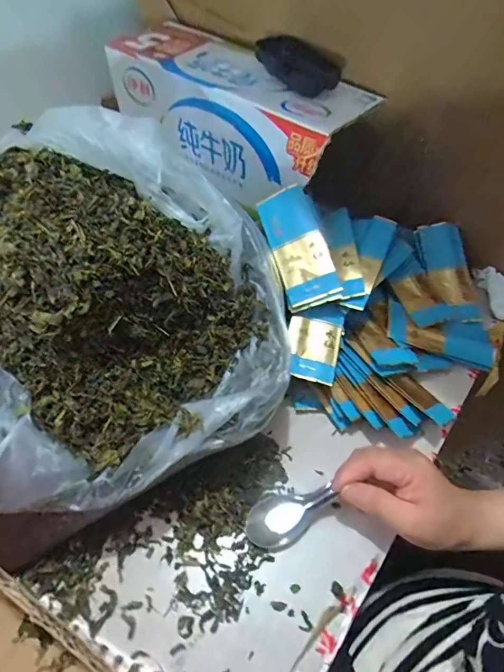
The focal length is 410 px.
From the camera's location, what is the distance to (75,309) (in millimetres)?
281

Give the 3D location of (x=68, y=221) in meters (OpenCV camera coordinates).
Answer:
(-0.131, -0.082, 0.293)

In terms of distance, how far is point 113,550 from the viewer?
0.35m

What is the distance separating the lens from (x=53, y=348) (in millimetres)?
288

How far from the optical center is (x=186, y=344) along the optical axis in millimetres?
362

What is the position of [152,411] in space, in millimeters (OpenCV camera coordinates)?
(-79, 60, 323)

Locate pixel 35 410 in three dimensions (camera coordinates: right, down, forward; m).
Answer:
(-0.151, 0.052, 0.285)

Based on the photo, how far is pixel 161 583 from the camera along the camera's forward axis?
336 millimetres

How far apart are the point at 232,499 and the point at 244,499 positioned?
1.1 centimetres

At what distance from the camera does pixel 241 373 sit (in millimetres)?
365

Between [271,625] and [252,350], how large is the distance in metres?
0.22

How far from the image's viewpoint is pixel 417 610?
36.1cm

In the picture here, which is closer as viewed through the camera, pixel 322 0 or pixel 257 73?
pixel 322 0

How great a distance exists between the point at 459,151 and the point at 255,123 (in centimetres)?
24.4

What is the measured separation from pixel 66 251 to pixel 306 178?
0.27m

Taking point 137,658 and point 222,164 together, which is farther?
point 222,164

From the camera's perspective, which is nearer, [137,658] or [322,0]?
[137,658]

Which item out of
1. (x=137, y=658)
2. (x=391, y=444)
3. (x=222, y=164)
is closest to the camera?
(x=137, y=658)

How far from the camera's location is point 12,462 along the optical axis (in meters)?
0.27

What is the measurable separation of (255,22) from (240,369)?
447 millimetres

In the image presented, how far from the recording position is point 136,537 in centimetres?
35.5

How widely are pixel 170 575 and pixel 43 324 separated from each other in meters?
0.23

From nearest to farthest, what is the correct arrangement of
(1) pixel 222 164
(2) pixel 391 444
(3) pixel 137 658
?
(3) pixel 137 658, (2) pixel 391 444, (1) pixel 222 164
